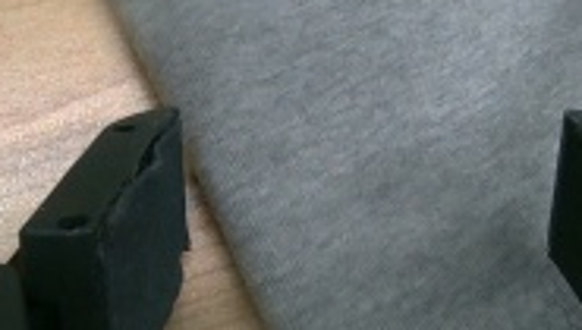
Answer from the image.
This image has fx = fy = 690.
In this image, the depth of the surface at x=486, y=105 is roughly 109 millimeters.
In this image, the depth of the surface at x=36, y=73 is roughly 112 millimeters.
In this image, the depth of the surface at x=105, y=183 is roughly 74 millimeters.
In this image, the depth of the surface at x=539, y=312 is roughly 97 millimeters.
